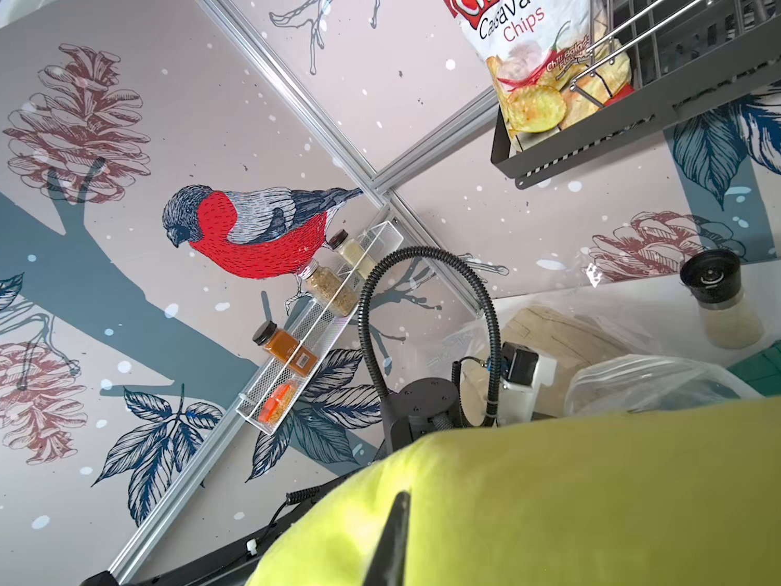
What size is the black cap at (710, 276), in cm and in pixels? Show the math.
Actual size ≈ 6.6 cm
Opposite edges: (709, 250), (711, 303)
Size in pixels = sqrt((711 - 709)^2 + (303 - 250)^2) = 53 px
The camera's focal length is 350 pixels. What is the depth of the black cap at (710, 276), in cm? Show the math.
Distance from the camera = focal length * actual size / size in pixels = 350 * 6.6 / 53 = 43.6 cm
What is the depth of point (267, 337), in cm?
58.5
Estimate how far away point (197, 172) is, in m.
0.64
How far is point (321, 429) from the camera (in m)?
0.74
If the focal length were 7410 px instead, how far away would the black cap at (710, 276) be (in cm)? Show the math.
Distance from the camera = focal length * actual size / size in pixels = 7410 * 6.6 / 53 = 922.8 cm
